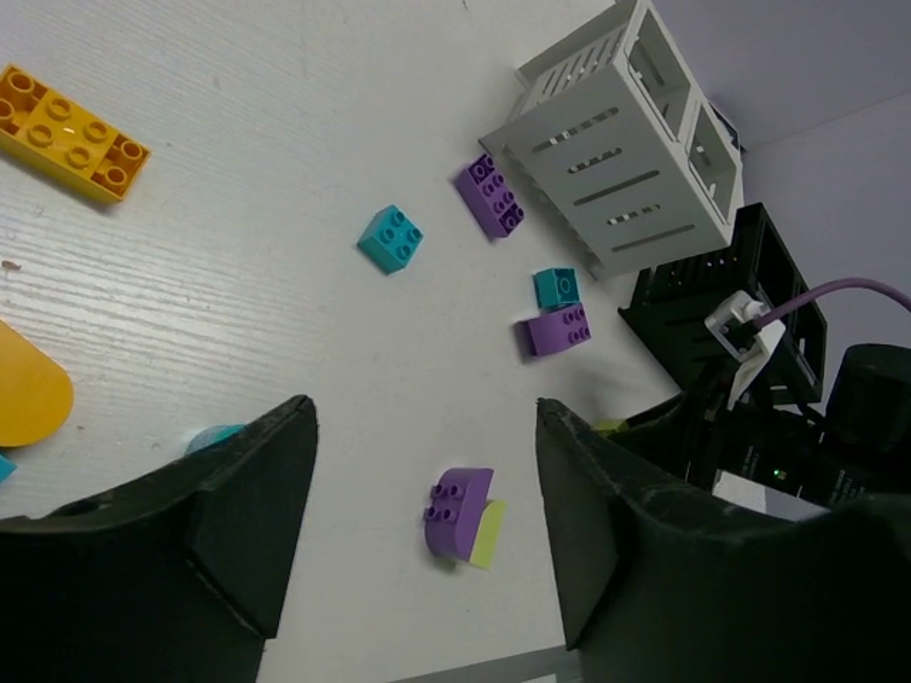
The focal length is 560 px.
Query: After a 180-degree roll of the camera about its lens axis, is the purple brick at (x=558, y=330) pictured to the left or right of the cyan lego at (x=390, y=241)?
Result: left
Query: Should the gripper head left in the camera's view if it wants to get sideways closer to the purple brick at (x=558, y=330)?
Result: no
